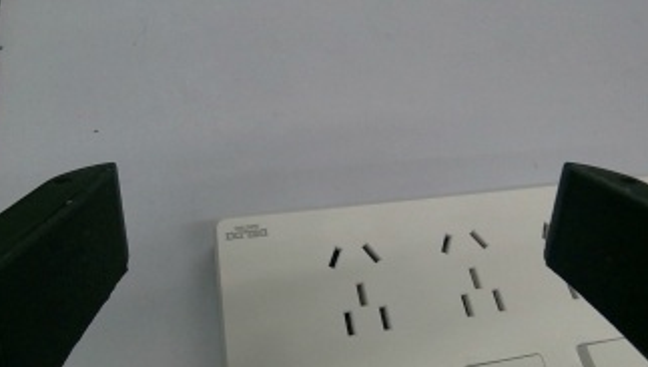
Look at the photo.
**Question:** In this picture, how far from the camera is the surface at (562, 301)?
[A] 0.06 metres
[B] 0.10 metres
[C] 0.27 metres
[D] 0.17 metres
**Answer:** D

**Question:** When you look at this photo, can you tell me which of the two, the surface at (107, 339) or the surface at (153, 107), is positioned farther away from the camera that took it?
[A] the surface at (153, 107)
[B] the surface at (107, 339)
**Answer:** A

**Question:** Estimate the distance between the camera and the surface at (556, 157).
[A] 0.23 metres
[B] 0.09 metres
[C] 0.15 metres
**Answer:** A

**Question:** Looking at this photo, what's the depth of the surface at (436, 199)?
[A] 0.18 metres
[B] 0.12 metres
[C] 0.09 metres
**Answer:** A

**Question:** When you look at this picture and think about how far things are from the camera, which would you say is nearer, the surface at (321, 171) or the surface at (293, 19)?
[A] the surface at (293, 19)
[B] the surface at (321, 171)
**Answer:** B

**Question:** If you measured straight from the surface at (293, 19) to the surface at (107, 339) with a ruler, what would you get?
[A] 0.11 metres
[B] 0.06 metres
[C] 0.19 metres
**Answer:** C

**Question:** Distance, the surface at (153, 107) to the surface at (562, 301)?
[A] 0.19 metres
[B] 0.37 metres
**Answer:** A

